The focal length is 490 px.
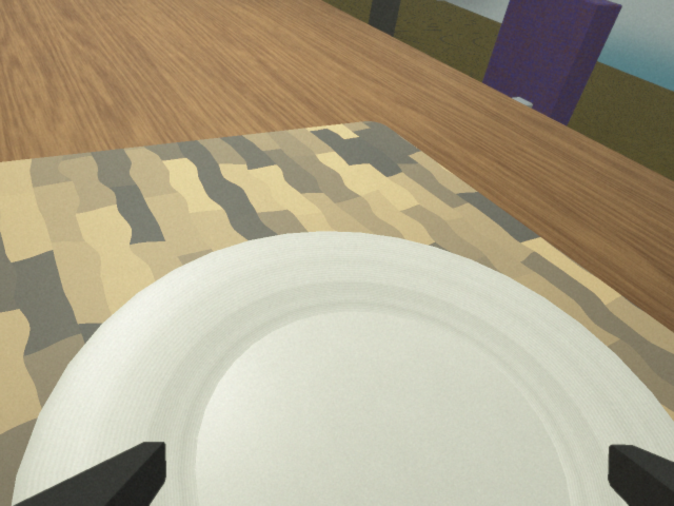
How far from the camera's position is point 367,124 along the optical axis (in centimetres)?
46.7

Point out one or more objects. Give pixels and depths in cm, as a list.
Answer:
- plate (348, 385): 22.0 cm

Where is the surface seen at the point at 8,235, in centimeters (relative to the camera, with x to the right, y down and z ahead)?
(-18.1, -1.0, 27.0)

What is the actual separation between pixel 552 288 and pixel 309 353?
0.17 m

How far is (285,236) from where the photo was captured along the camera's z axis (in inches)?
11.05

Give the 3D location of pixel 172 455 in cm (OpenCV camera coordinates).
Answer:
(-6.1, 7.5, 18.0)

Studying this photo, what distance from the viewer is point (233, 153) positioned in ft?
1.25

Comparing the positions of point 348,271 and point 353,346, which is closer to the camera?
point 353,346

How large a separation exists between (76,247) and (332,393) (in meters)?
0.17

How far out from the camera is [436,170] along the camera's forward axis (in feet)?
1.35

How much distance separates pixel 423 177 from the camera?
1.309 feet

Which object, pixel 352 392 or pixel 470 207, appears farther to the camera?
pixel 470 207

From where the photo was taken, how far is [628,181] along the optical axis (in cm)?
45.7

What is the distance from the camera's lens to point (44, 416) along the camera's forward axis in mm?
175

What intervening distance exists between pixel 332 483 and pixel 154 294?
4.62 inches

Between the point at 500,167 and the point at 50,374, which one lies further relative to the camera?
the point at 500,167

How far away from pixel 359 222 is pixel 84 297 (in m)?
0.17

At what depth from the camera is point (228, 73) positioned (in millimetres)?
522
